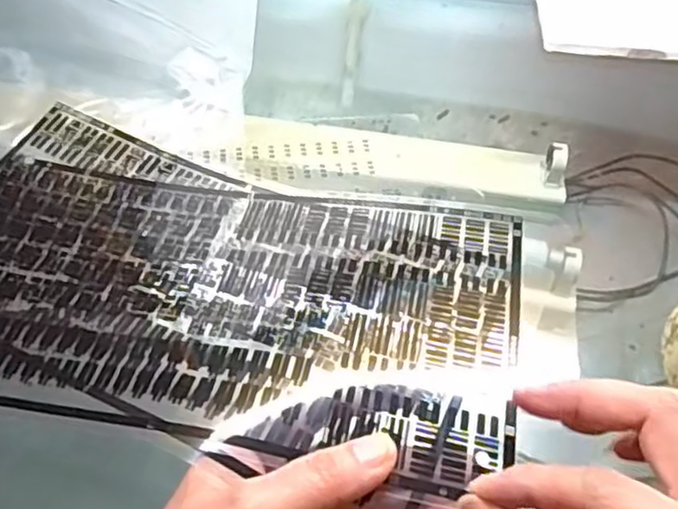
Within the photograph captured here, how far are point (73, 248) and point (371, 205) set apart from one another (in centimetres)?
16.2

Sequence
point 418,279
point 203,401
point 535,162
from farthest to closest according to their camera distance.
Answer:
point 535,162, point 418,279, point 203,401

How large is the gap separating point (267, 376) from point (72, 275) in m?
0.128

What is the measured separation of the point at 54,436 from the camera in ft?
1.709

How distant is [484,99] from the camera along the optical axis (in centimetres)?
83.1

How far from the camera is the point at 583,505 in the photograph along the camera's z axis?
0.228 m

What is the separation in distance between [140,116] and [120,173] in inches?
1.84

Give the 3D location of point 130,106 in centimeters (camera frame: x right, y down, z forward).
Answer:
(-13.4, -9.5, 41.5)

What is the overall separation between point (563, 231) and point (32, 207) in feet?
1.406

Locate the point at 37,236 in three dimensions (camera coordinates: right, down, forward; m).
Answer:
(-0.166, -0.010, 0.363)

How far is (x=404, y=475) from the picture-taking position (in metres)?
0.270

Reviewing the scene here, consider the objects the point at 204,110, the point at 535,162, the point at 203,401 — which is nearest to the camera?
the point at 203,401

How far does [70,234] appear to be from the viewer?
1.192ft

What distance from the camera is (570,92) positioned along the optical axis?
32.60 inches

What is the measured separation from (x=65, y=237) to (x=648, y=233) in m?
0.470

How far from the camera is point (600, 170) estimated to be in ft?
2.038

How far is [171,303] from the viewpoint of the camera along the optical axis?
326 millimetres

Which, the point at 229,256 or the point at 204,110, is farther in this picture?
the point at 204,110

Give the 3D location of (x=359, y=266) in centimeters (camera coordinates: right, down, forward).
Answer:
(0.9, 0.4, 32.8)

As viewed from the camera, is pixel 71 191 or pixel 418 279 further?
pixel 71 191

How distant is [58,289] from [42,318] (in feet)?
0.060

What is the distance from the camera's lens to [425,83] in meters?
0.824
